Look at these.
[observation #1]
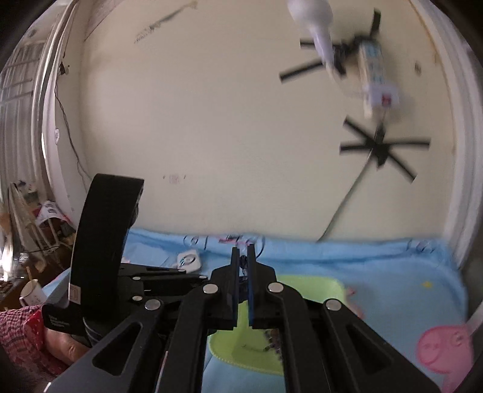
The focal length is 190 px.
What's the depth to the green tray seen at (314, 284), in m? 0.275
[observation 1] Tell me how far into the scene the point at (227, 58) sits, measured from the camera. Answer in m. 0.316
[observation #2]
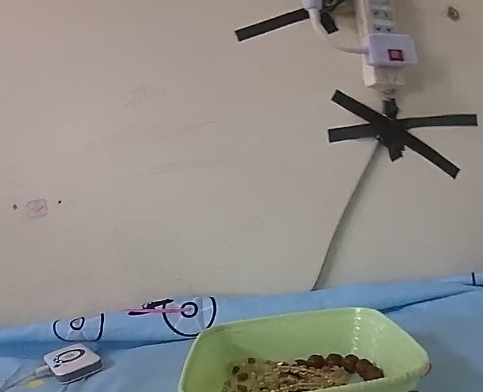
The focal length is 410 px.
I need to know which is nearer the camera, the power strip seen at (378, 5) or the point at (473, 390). point at (473, 390)
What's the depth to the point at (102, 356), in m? 0.462
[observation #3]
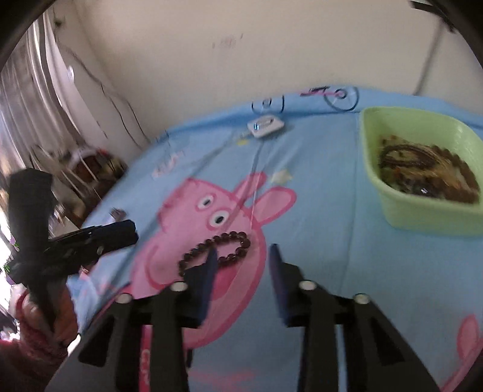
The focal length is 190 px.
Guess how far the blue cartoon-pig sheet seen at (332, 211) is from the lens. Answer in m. 0.161
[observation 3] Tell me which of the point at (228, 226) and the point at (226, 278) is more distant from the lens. point at (228, 226)
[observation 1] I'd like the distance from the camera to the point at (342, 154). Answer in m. 0.325
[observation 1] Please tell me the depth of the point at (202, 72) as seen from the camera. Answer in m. 0.346
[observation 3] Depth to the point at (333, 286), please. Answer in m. 0.116
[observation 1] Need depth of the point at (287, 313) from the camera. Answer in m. 0.060
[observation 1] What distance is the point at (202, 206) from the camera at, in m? 0.489
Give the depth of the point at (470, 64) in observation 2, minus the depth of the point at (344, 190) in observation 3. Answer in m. 0.366
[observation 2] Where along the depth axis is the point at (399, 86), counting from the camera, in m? 0.536
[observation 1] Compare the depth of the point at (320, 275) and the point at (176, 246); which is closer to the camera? point at (320, 275)
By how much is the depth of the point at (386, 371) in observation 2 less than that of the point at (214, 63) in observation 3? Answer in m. 0.051
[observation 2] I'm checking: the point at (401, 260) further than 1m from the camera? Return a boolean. False
